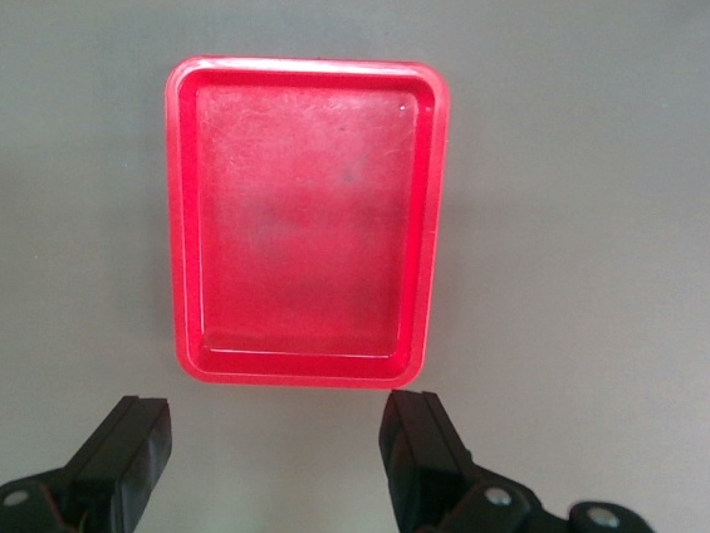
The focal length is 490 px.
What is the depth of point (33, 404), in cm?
57.6
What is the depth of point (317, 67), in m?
0.454
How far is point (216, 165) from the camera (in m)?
0.494
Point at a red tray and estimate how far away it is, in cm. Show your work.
Location: (308, 221)
Opposite edges: (299, 385), (308, 59)
Size in the image = √((308 − 299)² + (385 − 59)²) = 326 px
Actual size ≈ 33.4 cm
Distance from the camera = focal length × actual size / size in the image = 490 × 33.4 / 326 = 50.2 cm
